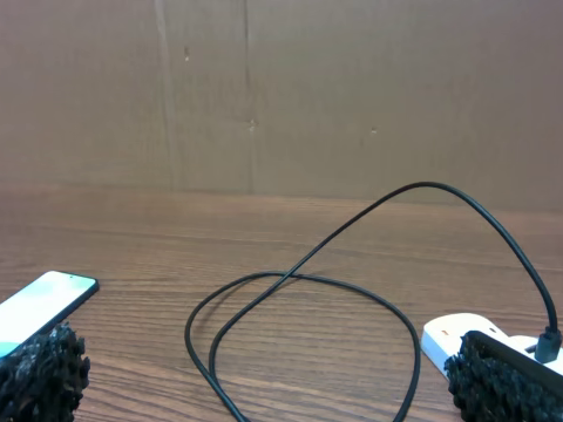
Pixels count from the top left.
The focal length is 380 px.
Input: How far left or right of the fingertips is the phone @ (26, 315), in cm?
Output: Left by 24.7 cm.
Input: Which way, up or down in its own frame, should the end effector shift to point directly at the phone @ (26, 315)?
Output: Down.
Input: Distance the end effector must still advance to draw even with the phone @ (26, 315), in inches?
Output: 8.7 in.
